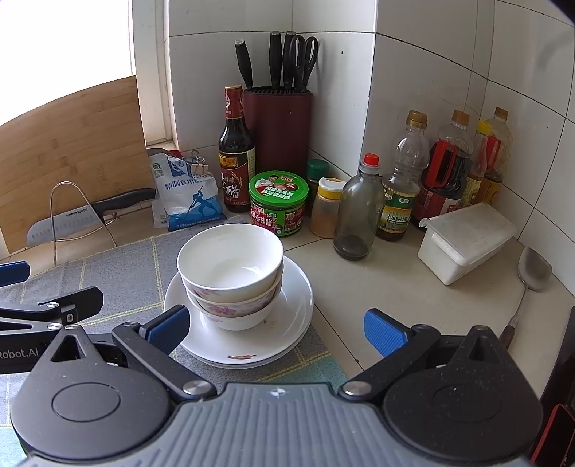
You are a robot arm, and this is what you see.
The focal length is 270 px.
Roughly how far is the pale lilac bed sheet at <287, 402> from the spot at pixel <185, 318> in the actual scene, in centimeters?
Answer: not in the image
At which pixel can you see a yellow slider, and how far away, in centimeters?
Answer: not in the image
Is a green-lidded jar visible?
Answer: yes
